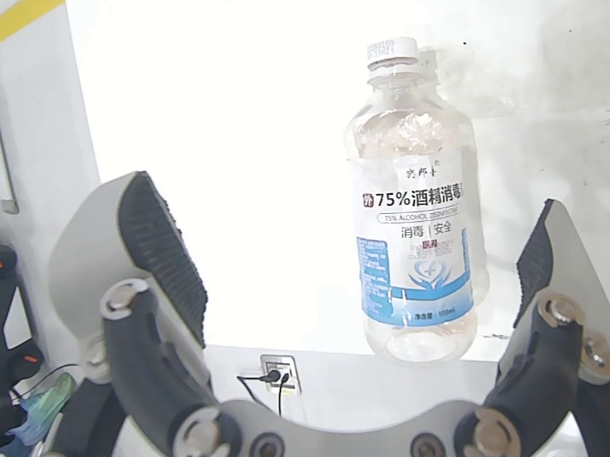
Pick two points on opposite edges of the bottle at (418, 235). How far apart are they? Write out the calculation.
Actual size: about 17.3 cm
Edge pixels: (399, 37), (431, 361)
Size in the image = sqrt((431 - 399)^2 + (361 - 37)^2) = 326 px
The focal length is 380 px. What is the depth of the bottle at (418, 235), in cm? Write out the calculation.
Depth = focal length * actual size / size in the image = 380 * 17.3 / 326 = 20.2 cm
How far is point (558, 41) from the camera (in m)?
0.209
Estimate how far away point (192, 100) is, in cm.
30.8
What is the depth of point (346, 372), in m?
1.009
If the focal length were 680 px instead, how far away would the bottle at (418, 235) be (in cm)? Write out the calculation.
Depth = focal length * actual size / size in the image = 680 * 17.3 / 326 = 36.1 cm
